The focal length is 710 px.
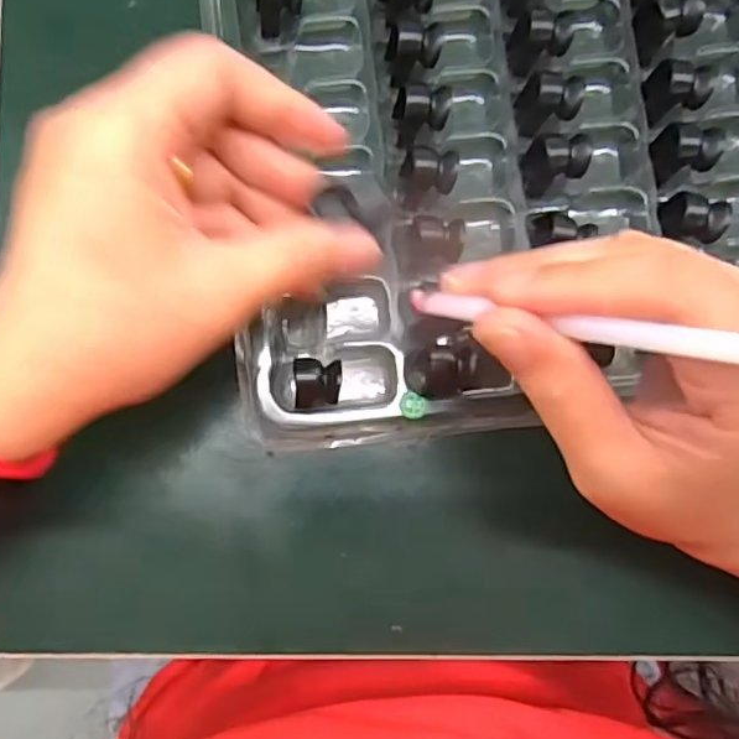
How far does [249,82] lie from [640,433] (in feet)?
0.479

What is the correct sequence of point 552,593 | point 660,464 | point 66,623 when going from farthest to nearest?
point 552,593 → point 66,623 → point 660,464

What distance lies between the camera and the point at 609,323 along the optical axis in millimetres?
176

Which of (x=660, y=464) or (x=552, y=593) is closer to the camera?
(x=660, y=464)

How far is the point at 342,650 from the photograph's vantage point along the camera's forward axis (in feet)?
0.907

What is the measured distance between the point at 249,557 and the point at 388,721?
7.8 cm

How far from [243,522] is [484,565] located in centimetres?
10.2

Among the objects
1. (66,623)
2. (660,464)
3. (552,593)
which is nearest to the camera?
(660,464)

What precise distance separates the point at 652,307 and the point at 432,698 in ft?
0.572

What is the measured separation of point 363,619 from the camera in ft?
0.918

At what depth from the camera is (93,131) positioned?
18.1cm

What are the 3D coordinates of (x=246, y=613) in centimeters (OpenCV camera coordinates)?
(-4.8, 9.6, 26.5)

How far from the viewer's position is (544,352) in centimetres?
18.3

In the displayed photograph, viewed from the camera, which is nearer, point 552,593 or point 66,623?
point 66,623

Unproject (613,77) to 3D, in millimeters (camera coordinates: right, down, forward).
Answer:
(91, -109, 282)

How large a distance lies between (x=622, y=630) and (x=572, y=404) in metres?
0.154

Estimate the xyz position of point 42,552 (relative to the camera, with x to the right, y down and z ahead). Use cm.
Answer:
(-12.9, 7.3, 26.5)

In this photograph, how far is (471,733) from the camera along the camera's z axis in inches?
9.62

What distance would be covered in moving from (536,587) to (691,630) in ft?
0.205

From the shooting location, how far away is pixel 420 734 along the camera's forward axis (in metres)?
0.245

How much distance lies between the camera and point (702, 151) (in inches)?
10.72

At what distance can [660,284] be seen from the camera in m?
0.168
